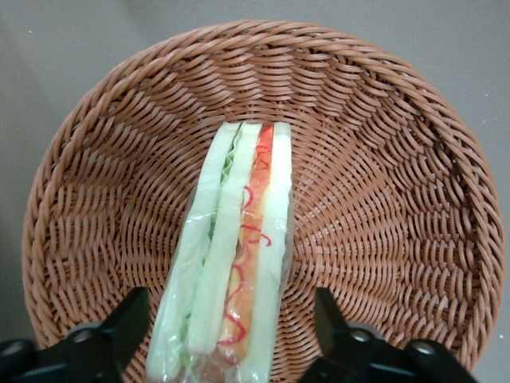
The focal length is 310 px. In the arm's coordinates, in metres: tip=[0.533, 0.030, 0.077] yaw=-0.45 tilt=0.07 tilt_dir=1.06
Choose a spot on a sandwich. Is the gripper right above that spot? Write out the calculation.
Sandwich: pixel (239, 264)
Where the gripper would land: (234, 294)
Offset right in the image ≈ 0.005 m
Offset up in the image ≈ 0.024 m
Image right, in the arm's axes = (cos(yaw), sin(yaw)) = (cos(-0.45), sin(-0.45)) = (0.900, -0.435)
Image up, in the arm's axes = (-sin(yaw), cos(yaw)) = (0.435, 0.900)
Move = offset right × image right + offset up × image up = 0.005 × (0.900, -0.435) + 0.024 × (0.435, 0.900) = (0.015, 0.019) m
New position = tip + move = (0.533, 0.030) + (0.015, 0.019) = (0.548, 0.049) m
Length of the move = √(0.015² + 0.019²) = 0.024 m
Lined up (within 0.02 m)? 0.024 ≥ 0.02, so no
